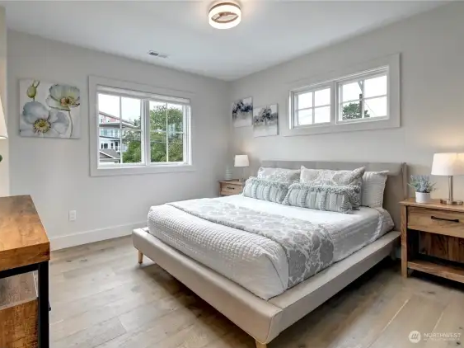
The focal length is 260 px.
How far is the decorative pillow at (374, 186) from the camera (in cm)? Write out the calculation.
Edge pixels: (376, 171), (370, 207)
Real span ~ 38.0 cm
Span in the image = sqrt((376 - 370)**2 + (207 - 171)**2) = 36 px
Depth = focal length * real span / span in the image = 260 * 38.0 / 36 = 274.4 cm
